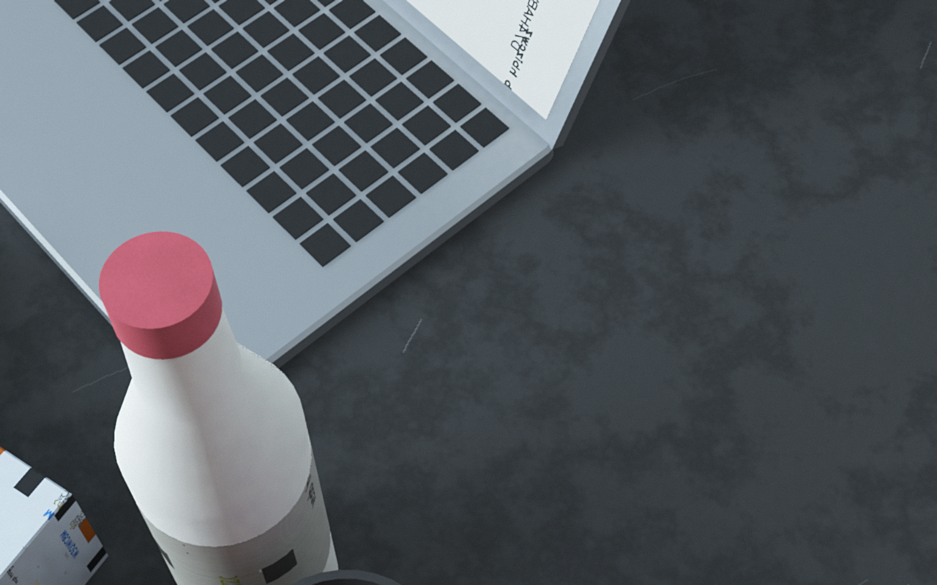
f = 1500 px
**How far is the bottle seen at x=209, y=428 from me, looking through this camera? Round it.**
17 inches

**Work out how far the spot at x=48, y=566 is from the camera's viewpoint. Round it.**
22 inches

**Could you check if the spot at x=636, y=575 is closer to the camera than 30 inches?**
Yes

